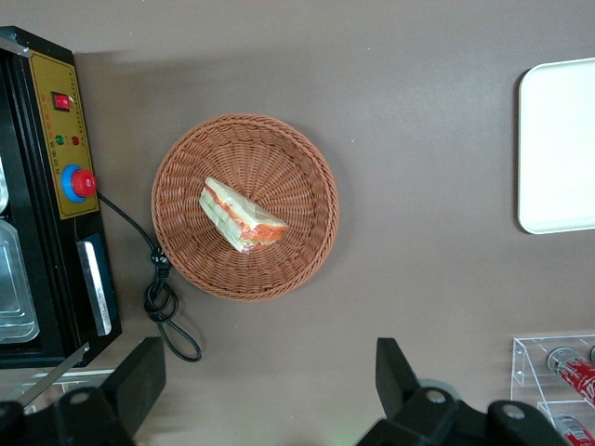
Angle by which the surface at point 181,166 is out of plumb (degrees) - 32°
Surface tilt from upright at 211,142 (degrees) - 33°
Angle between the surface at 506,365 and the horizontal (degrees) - 0°
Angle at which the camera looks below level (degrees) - 79°
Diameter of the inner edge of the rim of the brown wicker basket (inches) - 10.7 inches
